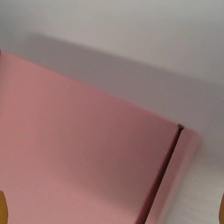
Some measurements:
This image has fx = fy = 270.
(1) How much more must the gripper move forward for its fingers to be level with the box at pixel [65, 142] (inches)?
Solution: 2.8
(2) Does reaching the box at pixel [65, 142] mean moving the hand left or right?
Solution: left
